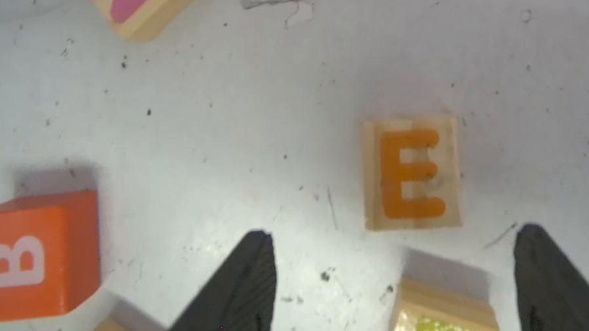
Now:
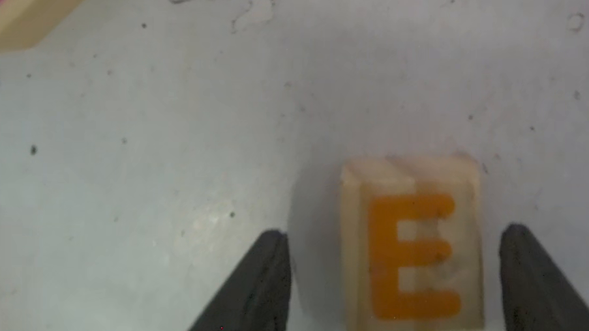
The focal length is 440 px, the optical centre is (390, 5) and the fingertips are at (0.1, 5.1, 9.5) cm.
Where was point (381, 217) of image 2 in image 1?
[389, 147]
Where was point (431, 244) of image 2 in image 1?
[423, 165]
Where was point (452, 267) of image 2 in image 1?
[438, 181]
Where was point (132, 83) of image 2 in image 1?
[217, 64]
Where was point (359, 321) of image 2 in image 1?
[375, 220]
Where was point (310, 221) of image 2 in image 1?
[339, 161]
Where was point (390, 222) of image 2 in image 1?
[395, 150]
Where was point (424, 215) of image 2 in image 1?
[418, 145]
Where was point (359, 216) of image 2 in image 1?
[374, 146]
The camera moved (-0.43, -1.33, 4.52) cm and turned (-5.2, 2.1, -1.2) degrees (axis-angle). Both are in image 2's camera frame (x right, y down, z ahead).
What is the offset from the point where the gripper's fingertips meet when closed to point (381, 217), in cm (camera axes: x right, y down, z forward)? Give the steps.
Match in image 1: (389, 147)
Lens distortion: small
With the camera's turn undone = (389, 147) rotated by (5.2, -2.1, 1.2) degrees = (371, 104)
Disparity in y = 104 - 217 = -113 px
Pixels from centre = 104 - 5 = 99 px
Depth = (focal length · move down - pixels from centre · move ahead) / disparity = (440 · (-1.33) - 99 · 4.52) / (-113) = (-585.2 - 447.48) / (-113) = -1032.68 / (-113) = 9.1 cm
Right of the camera ≈ -0.2 cm
Down from the camera ≈ 4.1 cm
Offset = (right, down, depth) - fingertips = (-0.2, 4.1, 9.1) - (0.1, 5.1, 9.5) = (-0.3, -1.0, -0.4) cm
Between the fingers? maybe
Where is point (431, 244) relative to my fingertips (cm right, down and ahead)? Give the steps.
Match in image 1: (423, 165)
Lens distortion: small
With the camera's turn undone = (423, 165) rotated by (5.2, -2.1, 1.2) degrees = (403, 121)
Disparity in y = 121 - 244 = -123 px
Pixels from centre = 121 - 5 = 116 px
Depth = (focal length · move down - pixels from centre · move ahead) / disparity = (440 · (-1.33) - 116 · 4.52) / (-123) = (-585.2 - 524.32) / (-123) = -1109.52 / (-123) = 9.0 cm
Right of the camera ≈ 0.8 cm
Down from the camera ≈ 4.6 cm
Offset = (right, down, depth) - fingertips = (0.8, 4.6, 9.0) - (0.1, 5.1, 9.5) = (0.7, -0.5, -0.5) cm
Between the fingers? yes
